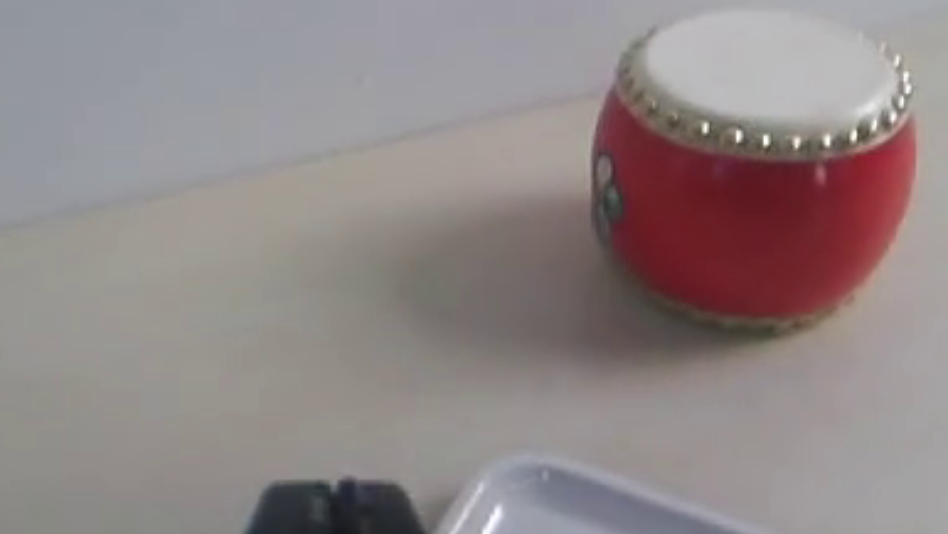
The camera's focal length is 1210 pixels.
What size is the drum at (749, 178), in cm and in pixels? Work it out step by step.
True size ≈ 15.0 cm
Opposite edges: (722, 324), (781, 12)
Apparent size = √((781 − 722)² + (324 − 12)²) = 318 px
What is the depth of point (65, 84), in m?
0.629
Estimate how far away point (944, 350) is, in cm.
53.9
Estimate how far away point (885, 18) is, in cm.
78.1
